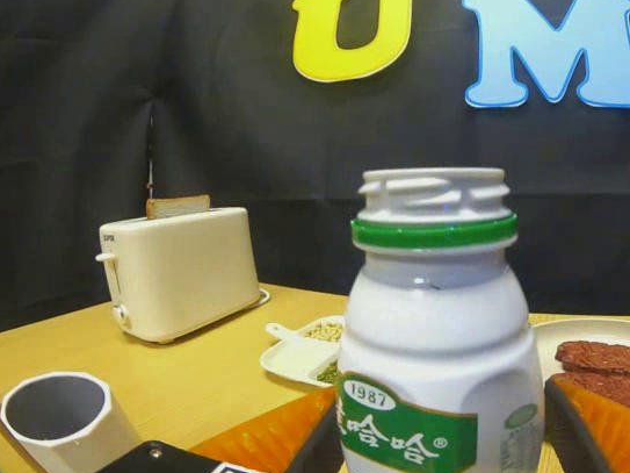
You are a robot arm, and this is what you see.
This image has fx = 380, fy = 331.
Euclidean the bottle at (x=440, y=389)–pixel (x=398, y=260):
0.037 meters
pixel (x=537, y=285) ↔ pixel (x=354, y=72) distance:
0.597 meters
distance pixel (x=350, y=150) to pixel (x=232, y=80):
0.434 meters
